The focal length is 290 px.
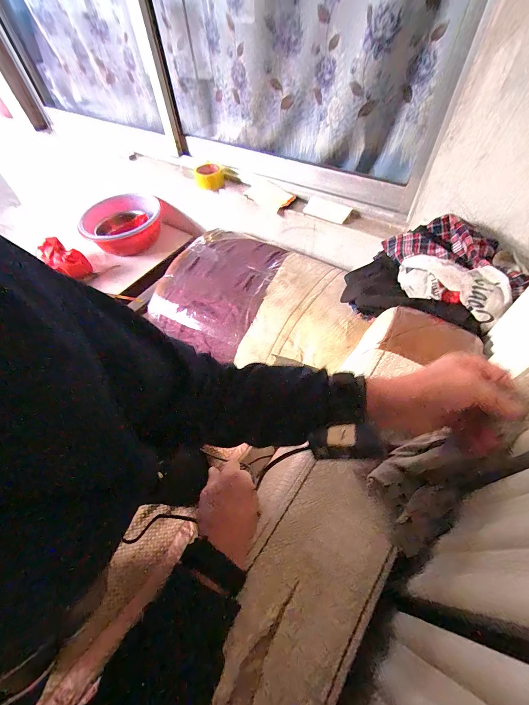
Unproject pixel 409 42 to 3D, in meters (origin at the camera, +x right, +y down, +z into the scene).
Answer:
(0.307, -0.658, 0.682)

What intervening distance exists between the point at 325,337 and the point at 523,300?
15.37 inches

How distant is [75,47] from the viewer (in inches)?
44.40

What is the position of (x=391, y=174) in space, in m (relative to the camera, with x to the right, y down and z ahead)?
(0.365, -0.510, 0.894)

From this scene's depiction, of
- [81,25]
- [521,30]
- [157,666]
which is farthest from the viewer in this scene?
[81,25]

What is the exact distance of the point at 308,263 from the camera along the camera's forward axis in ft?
3.100

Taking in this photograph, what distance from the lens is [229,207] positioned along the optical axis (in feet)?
3.770

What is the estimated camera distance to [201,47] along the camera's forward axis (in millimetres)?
1019

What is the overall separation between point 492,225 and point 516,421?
1.920ft

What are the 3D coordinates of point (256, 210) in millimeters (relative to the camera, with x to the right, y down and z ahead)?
(-36, -521, 1120)

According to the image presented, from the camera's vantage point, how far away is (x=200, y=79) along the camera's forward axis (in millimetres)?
1115

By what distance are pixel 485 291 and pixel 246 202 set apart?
838mm

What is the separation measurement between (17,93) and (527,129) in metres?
1.977

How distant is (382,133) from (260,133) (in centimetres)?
40.9

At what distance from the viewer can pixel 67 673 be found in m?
0.241

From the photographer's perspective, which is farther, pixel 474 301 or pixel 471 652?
pixel 474 301

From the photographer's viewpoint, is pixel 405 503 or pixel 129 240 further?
pixel 129 240

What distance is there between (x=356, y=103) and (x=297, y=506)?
3.117 feet

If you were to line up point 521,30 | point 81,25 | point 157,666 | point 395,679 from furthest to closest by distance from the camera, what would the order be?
point 81,25
point 521,30
point 157,666
point 395,679

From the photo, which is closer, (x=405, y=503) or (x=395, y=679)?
(x=395, y=679)

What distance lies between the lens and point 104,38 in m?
1.094

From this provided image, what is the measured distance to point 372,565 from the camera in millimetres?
316

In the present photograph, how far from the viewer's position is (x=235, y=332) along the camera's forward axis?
860 mm
